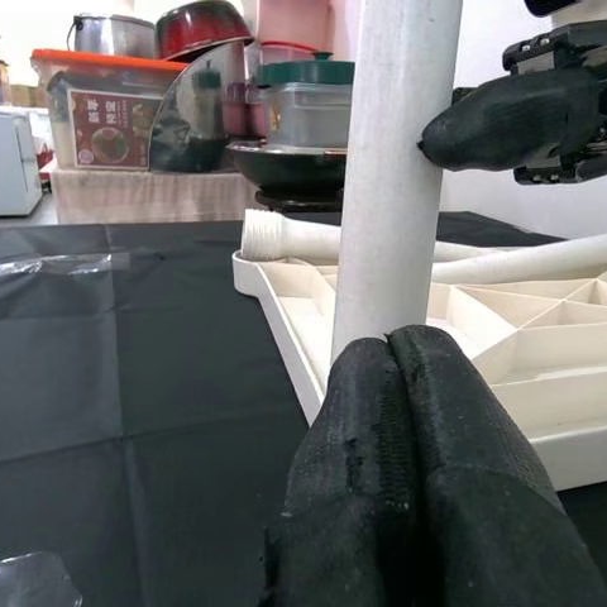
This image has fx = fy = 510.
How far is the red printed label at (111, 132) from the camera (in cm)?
111.1
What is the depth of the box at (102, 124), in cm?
108.3
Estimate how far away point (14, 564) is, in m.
0.20
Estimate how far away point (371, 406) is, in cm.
7.0
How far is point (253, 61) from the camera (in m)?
1.34
